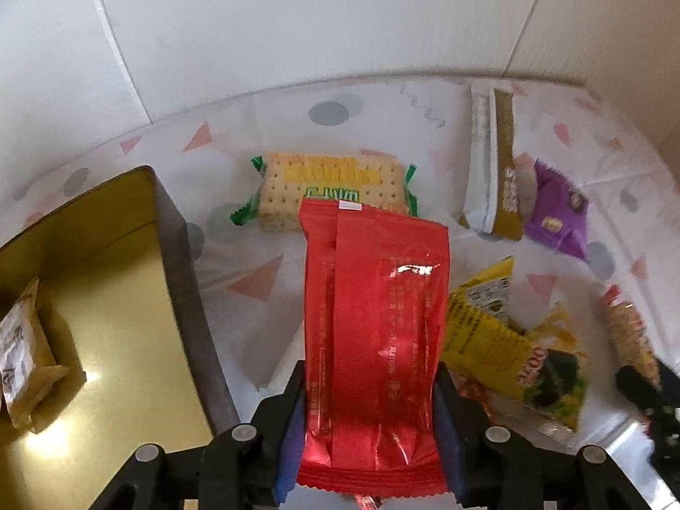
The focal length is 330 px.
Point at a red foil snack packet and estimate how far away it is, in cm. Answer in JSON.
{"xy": [375, 338], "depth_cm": 10.4}
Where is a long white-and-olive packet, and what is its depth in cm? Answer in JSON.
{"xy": [497, 176], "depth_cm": 21.3}
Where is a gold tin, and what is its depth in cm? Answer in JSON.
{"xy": [102, 316], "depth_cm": 16.0}
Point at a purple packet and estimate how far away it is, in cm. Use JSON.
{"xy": [559, 213], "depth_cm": 19.4}
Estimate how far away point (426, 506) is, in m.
0.144
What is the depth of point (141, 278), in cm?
17.2
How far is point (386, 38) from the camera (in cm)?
24.0
